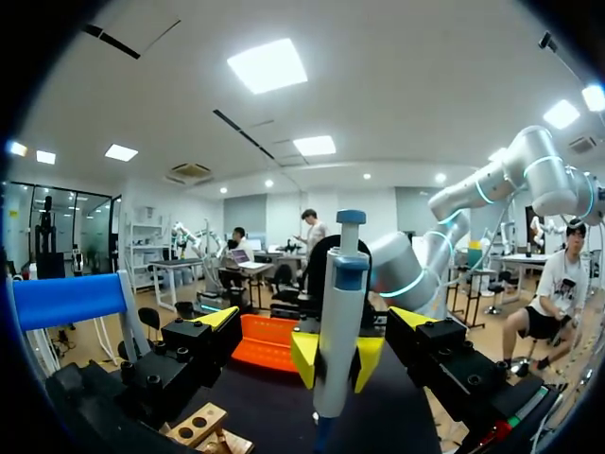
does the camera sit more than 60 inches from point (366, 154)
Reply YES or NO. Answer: YES
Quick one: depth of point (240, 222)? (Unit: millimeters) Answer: 5992 millimeters
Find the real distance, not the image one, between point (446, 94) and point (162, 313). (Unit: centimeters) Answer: 468.5 centimeters
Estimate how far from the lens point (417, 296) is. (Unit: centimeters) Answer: 33.1 centimeters
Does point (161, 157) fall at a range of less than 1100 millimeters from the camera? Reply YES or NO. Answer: NO
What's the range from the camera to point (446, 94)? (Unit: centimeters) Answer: 139.6 centimeters
